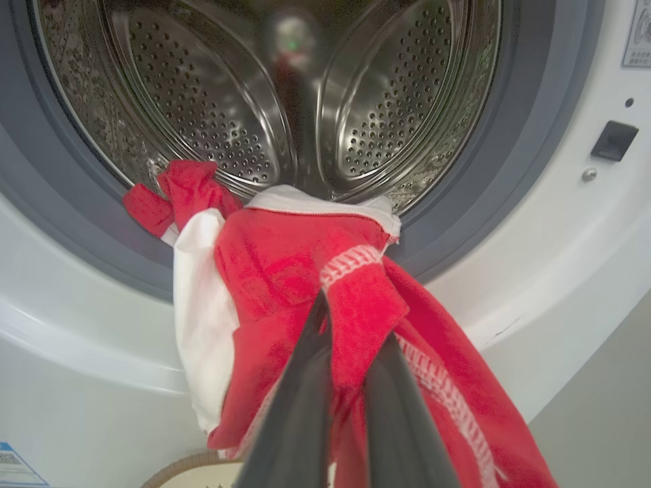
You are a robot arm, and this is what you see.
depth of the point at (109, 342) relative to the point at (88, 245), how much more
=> 1.6 inches, approximately.
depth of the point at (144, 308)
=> Looks like 9.3 inches.
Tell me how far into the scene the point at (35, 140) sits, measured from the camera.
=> Maybe 7.7 inches.
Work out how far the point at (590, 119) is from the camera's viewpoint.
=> That's 6.9 inches.
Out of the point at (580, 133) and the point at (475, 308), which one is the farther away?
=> The point at (475, 308), by depth.
